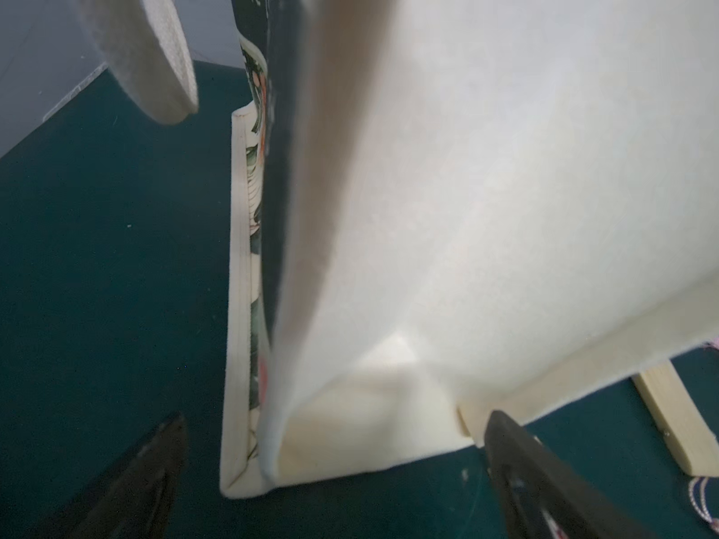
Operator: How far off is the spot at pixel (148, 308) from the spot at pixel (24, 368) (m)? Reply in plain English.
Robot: It's about 0.059 metres.
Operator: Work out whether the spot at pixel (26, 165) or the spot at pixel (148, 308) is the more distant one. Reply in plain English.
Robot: It would be the spot at pixel (26, 165).
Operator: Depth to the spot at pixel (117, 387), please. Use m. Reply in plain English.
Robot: 0.143 metres from the camera.
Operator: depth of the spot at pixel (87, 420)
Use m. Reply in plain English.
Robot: Roughly 0.133 metres.
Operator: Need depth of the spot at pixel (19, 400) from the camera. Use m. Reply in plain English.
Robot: Maybe 0.131 metres.
